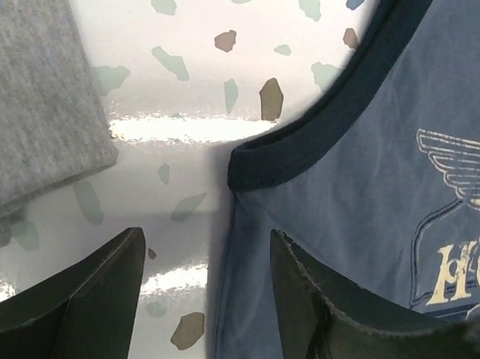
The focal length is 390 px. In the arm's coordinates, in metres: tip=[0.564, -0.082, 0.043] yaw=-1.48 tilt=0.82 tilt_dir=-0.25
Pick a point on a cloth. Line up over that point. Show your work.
Cloth: at (5, 124)
Going straight down, the gripper lands at: (188, 222)
Error right in the picture ≈ -0.067 m
Error up in the picture ≈ 0.041 m
Picture right, in the arm's axes = (cos(yaw), sin(yaw)) = (cos(-1.48), sin(-1.48)) = (0.091, -0.996)
Picture up, in the arm's axes = (-sin(yaw), cos(yaw)) = (0.996, 0.091)
Move = error right × picture right + error up × picture up = -0.067 × (0.091, -0.996) + 0.041 × (0.996, 0.091) = (0.035, 0.070) m
Goal = tip + move = (0.564, -0.082) + (0.035, 0.070) = (0.599, -0.012) m
Length of the move = √(0.035² + 0.070²) = 0.078 m
Lined up before the move (within 0.02 m)? 0.078 ≥ 0.02, so no
